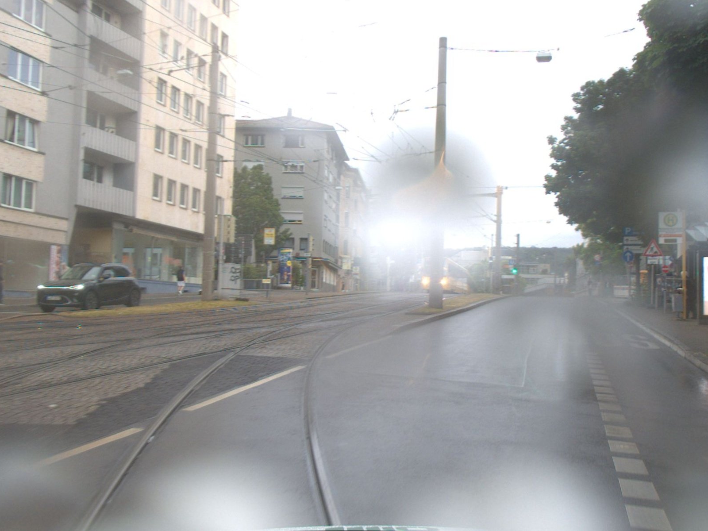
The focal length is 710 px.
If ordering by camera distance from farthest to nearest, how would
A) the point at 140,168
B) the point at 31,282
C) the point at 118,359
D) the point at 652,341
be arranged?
the point at 140,168 > the point at 31,282 > the point at 652,341 > the point at 118,359

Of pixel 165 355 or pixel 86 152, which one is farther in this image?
pixel 86 152

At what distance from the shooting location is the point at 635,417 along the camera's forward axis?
26.0 ft

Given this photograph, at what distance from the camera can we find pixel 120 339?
566 inches

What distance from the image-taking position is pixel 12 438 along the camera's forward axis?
6152 millimetres

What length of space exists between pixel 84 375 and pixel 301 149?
70.7 meters

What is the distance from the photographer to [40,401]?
7.66 m

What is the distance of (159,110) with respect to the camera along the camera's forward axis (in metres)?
42.2

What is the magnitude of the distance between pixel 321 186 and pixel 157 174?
3728 centimetres

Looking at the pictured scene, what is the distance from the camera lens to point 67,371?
9.71 meters

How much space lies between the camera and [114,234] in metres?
40.1

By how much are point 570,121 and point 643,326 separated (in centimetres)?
1639

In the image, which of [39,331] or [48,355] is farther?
[39,331]

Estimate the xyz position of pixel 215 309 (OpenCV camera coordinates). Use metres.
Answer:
(-4.96, 1.49, 25.59)

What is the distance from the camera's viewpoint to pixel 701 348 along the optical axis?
1461cm

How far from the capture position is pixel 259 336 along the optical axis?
15.3 metres

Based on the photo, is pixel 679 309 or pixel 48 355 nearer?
pixel 48 355

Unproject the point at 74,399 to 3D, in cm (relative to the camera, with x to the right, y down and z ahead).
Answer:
(-307, 140, 780)

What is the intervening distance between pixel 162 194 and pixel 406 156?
804 inches

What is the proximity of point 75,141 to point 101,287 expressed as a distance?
14.5 m

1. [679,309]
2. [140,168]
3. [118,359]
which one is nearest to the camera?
[118,359]

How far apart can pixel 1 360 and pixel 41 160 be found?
25.5m

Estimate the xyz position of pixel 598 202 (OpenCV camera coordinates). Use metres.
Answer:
(12.03, -2.97, 35.31)
